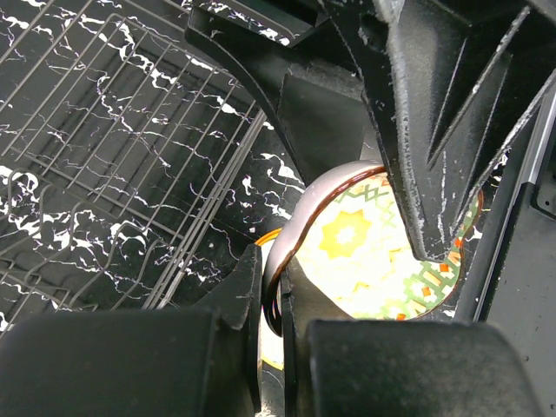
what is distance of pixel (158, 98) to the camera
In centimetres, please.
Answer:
Somewhere near 40.3 cm.
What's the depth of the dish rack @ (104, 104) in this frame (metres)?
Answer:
Roughly 0.393 m from the viewpoint.
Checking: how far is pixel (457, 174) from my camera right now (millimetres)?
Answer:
Maybe 109 mm.
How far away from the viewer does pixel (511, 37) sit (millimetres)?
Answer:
The depth is 92 mm.
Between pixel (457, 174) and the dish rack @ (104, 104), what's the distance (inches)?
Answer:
approx 15.9 in
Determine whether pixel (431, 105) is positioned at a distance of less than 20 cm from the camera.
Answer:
Yes.
